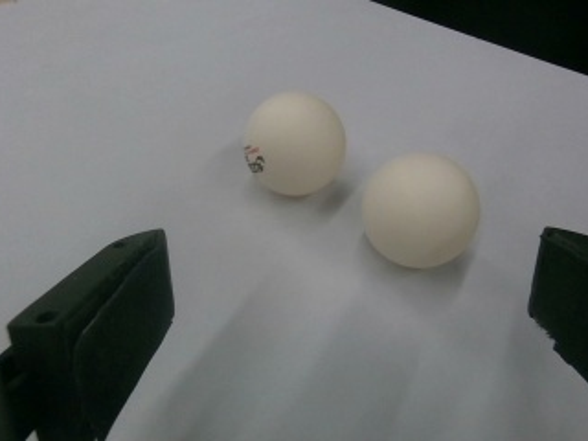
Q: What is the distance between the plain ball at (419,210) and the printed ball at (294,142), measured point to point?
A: approximately 50 millimeters
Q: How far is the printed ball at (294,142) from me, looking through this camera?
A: approximately 141 millimeters
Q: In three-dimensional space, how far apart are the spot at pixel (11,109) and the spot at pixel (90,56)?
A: approximately 58 millimeters
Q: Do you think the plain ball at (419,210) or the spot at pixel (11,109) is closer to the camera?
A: the plain ball at (419,210)
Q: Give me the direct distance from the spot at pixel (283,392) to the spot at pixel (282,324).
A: approximately 21 millimeters
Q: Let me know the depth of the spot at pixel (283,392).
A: approximately 115 millimeters
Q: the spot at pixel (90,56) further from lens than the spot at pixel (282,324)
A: yes
